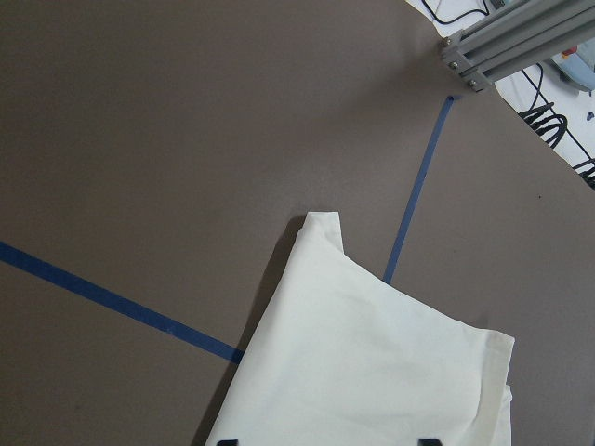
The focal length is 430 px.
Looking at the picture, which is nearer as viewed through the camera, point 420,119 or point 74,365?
point 74,365

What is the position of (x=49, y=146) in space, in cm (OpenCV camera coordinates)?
(-16.1, -5.1, 28.0)

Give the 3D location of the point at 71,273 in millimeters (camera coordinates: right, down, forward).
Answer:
(-146, 31, 278)

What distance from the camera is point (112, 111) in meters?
0.302

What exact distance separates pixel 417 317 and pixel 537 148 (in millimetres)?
302

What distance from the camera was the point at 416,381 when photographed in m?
0.408

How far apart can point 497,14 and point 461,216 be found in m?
0.203

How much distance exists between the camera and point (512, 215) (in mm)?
513

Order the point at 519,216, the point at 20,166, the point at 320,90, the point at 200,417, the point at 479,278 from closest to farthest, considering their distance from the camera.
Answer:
the point at 20,166, the point at 200,417, the point at 320,90, the point at 479,278, the point at 519,216

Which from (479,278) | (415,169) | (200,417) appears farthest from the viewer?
(479,278)

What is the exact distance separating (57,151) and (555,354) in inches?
22.38

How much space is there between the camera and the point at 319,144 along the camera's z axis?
1.269ft

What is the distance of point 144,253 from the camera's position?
11.89 inches

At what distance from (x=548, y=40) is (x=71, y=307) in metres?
0.465

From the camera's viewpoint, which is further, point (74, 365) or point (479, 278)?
point (479, 278)

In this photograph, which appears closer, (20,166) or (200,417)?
(20,166)

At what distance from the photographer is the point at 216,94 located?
1.124 ft

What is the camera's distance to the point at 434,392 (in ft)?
1.372

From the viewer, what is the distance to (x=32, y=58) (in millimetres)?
281

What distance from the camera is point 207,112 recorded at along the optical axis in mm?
337

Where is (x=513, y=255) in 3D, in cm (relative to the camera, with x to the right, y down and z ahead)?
(25.2, 3.6, 50.6)

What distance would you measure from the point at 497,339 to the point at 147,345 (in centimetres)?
35.6

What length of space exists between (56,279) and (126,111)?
124mm
